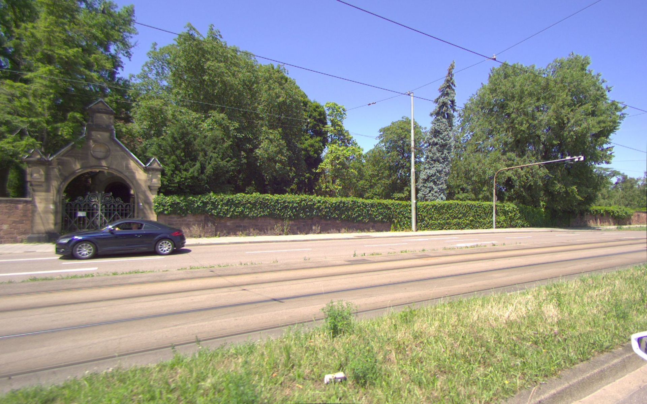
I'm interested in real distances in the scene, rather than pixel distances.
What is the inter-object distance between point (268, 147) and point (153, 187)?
687 centimetres

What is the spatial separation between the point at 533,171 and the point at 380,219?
1861cm

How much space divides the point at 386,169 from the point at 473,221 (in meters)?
10.7

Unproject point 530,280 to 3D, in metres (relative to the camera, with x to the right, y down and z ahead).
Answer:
(4.61, 1.65, 7.47)

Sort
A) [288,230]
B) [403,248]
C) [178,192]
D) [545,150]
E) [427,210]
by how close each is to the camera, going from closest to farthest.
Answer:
[403,248], [178,192], [288,230], [427,210], [545,150]

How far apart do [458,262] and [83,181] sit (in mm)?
35801

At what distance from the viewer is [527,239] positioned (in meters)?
19.4

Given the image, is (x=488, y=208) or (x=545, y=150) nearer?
(x=488, y=208)

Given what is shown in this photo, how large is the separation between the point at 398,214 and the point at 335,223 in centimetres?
565

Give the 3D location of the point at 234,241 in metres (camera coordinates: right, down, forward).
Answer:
(-4.46, 1.73, 16.11)

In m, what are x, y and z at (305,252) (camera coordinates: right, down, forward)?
(-0.80, 1.82, 13.05)

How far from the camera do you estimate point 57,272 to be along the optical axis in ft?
28.7

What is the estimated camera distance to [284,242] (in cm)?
1626

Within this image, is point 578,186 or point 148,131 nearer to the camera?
point 148,131

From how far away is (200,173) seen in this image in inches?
717

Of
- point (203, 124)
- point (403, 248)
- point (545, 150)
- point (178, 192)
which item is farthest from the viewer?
point (545, 150)

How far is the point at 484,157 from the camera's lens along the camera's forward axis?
1337 inches

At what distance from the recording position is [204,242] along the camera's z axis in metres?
13.3

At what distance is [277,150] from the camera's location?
73.4 feet

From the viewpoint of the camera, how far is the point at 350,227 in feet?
77.9

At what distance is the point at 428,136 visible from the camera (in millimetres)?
31291

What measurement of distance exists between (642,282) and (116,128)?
69.7ft

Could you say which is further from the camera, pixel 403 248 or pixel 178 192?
pixel 178 192
